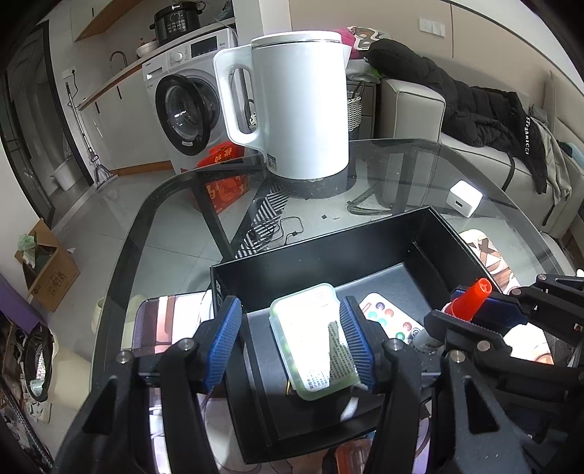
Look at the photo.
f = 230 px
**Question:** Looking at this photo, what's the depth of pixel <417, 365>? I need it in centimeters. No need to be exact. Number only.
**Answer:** 6

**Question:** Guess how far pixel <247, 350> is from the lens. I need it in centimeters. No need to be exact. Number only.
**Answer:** 14

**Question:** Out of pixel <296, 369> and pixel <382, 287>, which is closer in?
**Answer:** pixel <296, 369>

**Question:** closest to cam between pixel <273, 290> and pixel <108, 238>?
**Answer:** pixel <273, 290>

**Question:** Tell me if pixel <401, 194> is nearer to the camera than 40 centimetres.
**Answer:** Yep.

